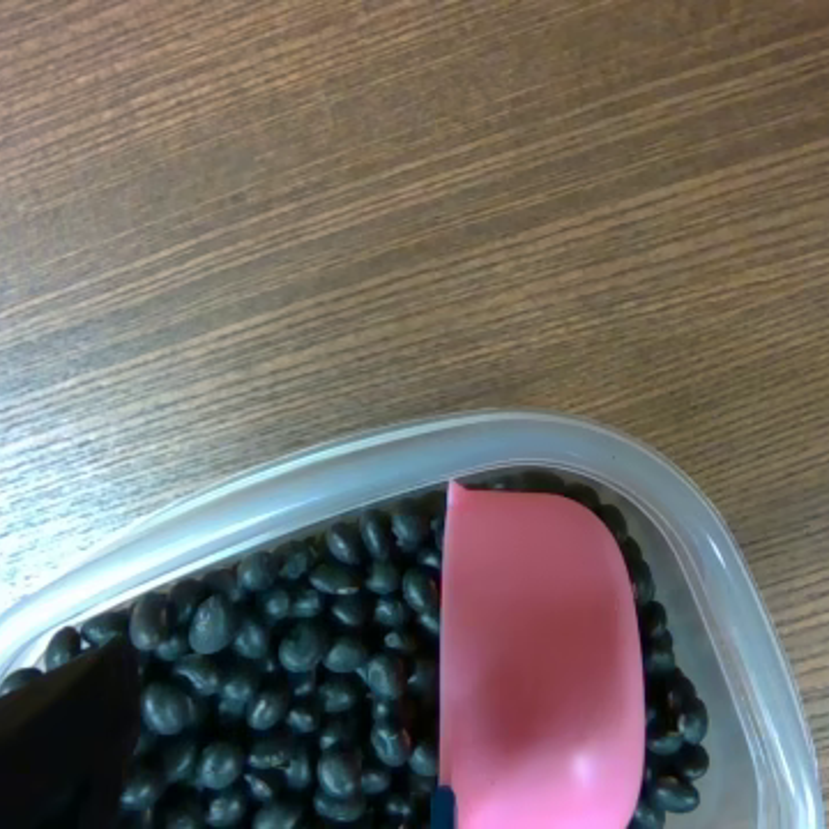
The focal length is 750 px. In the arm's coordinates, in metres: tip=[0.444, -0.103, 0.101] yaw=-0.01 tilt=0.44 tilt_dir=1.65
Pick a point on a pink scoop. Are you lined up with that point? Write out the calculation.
Pink scoop: pixel (542, 728)
Where the gripper would land: (509, 612)
Gap right in the picture ≈ 0.006 m
Gap up in the picture ≈ -0.019 m
Picture right, in the arm's axes = (cos(yaw), sin(yaw)) = (cos(-0.01), sin(-0.01)) = (1.000, -0.010)
Picture up, in the arm's axes = (-sin(yaw), cos(yaw)) = (0.010, 1.000)
Move = gap right × picture right + gap up × picture up = 0.006 × (1.000, -0.010) + (-0.019) × (0.010, 1.000) = (0.006, -0.019) m
New position = tip + move = (0.444, -0.103) + (0.006, -0.019) = (0.450, -0.122) m
Distance to move = √(0.006² + (-0.019)²) = 0.01992 m
Lined up (within 0.02 m)? 0.01992 < 0.02, so yes
